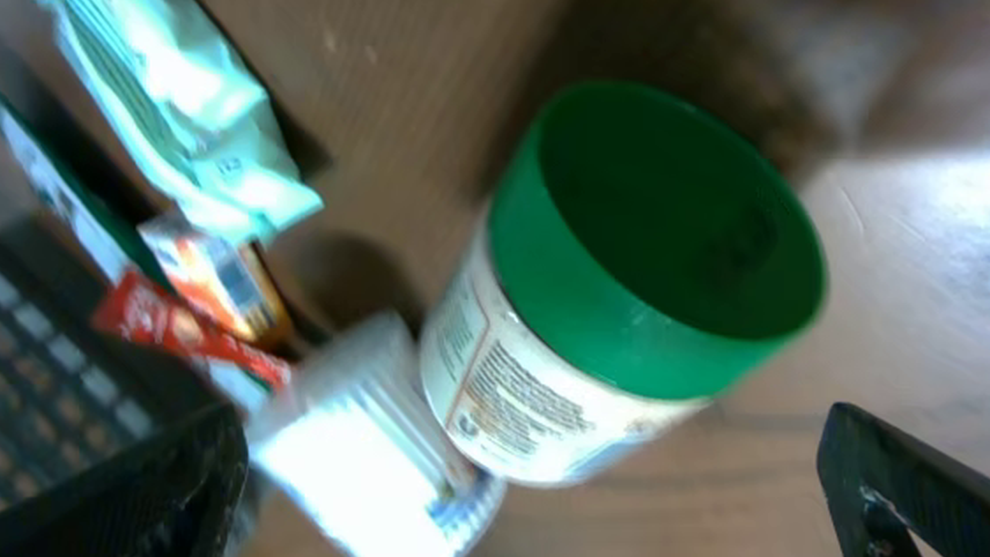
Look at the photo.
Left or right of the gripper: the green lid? right
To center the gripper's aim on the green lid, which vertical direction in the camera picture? up
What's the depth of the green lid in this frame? around 3.8 inches
